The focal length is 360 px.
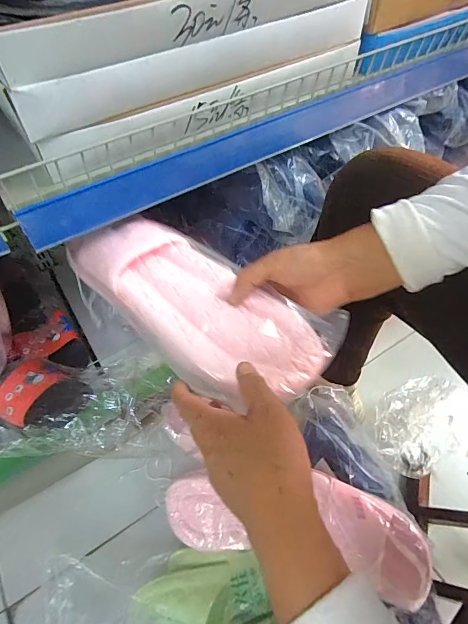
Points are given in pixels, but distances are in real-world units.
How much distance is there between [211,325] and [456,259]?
225mm

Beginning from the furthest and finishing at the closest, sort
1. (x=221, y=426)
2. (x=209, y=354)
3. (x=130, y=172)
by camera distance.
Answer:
(x=130, y=172) → (x=209, y=354) → (x=221, y=426)

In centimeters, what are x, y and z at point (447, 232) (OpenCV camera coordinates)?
(17.8, -6.6, 31.0)

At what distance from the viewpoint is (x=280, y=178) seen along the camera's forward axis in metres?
0.494

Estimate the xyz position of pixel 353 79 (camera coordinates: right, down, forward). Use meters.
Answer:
(0.161, -0.312, 0.498)

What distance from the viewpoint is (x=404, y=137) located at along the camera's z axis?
548mm

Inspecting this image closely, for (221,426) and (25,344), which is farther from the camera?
(25,344)

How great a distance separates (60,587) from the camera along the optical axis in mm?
484

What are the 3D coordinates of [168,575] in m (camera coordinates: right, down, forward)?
(-0.093, 0.373, 0.499)

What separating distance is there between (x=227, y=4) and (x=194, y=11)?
3.3 cm

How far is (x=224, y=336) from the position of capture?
0.340 meters

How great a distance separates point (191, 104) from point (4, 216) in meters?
0.219

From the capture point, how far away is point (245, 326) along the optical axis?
344 mm

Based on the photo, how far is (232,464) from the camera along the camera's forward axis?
0.222 metres

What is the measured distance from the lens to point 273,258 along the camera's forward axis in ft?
1.136

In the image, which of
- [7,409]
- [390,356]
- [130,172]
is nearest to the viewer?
[130,172]

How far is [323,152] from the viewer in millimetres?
545

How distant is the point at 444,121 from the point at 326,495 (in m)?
0.620

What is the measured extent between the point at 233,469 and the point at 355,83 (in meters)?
0.516

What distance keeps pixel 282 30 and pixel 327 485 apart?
1.786 feet

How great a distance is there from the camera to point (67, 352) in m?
0.598

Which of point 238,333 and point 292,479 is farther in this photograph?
point 238,333

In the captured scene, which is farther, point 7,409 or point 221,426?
point 7,409
